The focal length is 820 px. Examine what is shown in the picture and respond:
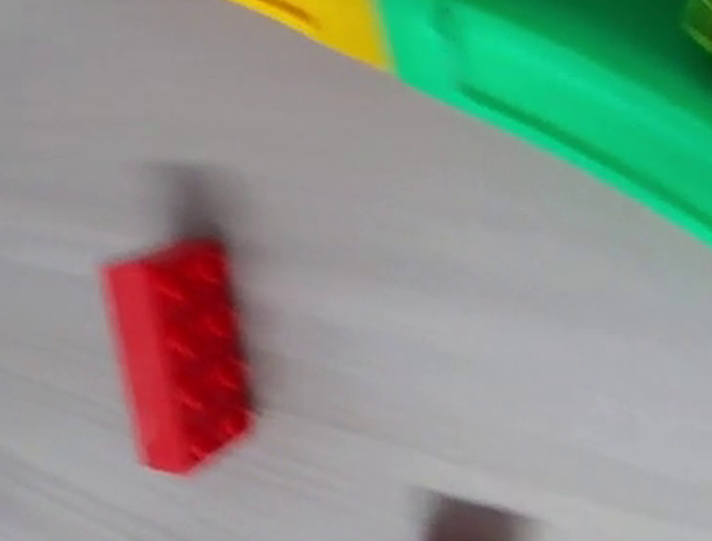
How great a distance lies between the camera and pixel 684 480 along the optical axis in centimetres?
18.3

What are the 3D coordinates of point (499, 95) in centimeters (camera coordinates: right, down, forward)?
(2.8, -3.3, 14.7)

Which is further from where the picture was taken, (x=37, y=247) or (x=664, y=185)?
(x=37, y=247)

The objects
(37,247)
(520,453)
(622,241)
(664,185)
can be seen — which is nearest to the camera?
(664,185)

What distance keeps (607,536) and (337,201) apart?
0.11m

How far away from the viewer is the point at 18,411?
1.040ft

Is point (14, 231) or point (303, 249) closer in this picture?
point (303, 249)

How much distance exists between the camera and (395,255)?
0.21 meters

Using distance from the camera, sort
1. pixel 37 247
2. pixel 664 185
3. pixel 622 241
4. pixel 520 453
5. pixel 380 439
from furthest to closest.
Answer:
pixel 37 247
pixel 380 439
pixel 520 453
pixel 622 241
pixel 664 185

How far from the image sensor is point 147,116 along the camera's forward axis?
0.24 metres

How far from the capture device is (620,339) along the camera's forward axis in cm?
18.5

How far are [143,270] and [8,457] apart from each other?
17.4cm

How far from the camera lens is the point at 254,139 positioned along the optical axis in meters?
0.22

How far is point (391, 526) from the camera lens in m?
0.23

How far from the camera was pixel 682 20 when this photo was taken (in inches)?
5.99

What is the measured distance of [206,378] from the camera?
0.755 feet

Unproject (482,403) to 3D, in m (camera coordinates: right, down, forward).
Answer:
(0.033, 0.034, 0.208)

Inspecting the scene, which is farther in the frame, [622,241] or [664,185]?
[622,241]

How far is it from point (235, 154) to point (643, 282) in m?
0.12

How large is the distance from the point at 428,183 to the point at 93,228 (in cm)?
12.4

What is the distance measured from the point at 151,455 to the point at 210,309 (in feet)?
0.15

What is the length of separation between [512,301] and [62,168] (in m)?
0.16

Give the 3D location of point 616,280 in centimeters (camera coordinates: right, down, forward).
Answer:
(6.1, 0.1, 18.2)
